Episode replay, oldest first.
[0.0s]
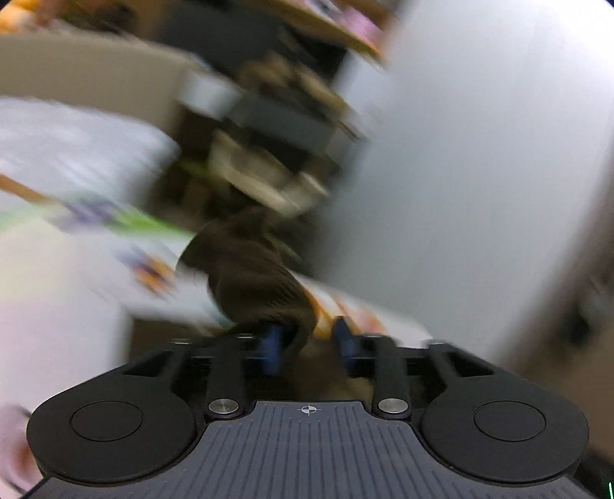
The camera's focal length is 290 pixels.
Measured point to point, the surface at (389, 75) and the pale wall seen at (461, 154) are 81.5 centimeters apart.
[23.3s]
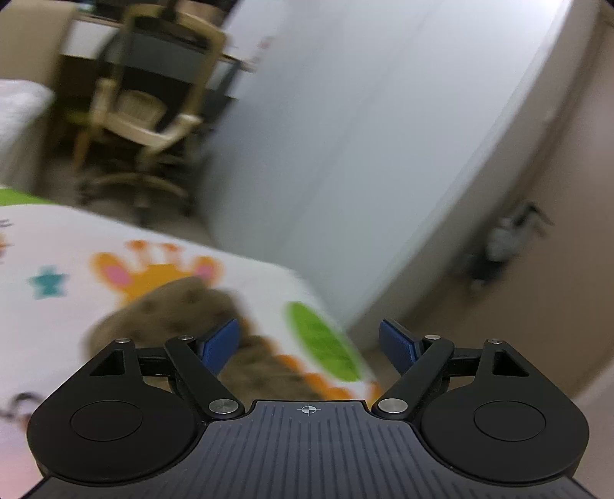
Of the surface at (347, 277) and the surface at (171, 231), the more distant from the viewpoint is the surface at (171, 231).
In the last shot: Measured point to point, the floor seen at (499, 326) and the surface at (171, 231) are 151.5 centimeters apart.
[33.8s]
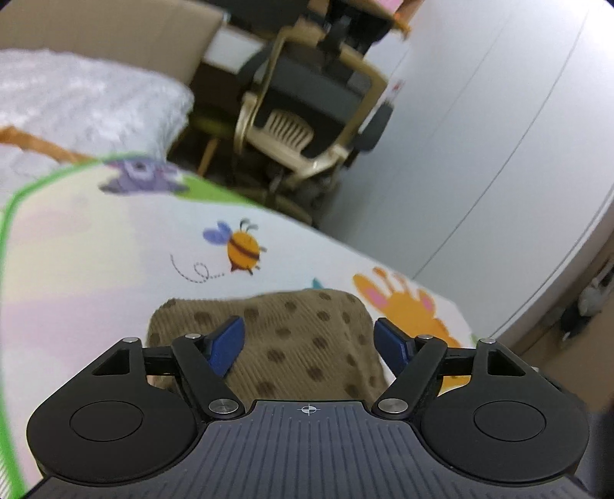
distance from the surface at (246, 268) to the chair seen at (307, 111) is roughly 99.5 centimeters
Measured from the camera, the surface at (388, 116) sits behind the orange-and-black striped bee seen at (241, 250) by 69.4 centimeters.
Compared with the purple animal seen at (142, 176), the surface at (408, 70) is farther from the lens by 96.5 centimeters.
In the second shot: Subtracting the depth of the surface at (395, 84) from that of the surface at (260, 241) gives 42.4 centimeters.
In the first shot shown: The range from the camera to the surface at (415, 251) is 105.1 centimeters.
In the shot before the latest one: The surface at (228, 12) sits 110.7 centimeters from the camera.
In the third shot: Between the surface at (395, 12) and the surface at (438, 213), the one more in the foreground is the surface at (438, 213).
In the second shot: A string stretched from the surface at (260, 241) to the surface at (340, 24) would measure 94.9 centimeters.
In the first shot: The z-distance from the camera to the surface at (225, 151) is 115.5 centimeters.
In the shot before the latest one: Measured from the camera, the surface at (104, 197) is 107.8 centimeters away.
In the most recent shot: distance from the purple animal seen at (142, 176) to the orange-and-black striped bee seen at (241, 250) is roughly 16.2 centimeters
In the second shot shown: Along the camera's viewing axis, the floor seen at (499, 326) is 95.7 centimeters out.
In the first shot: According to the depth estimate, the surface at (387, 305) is 113.0 centimeters from the camera.
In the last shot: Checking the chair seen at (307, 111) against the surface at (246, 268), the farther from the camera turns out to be the chair seen at (307, 111).
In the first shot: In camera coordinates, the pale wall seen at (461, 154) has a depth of 91.6 centimeters.
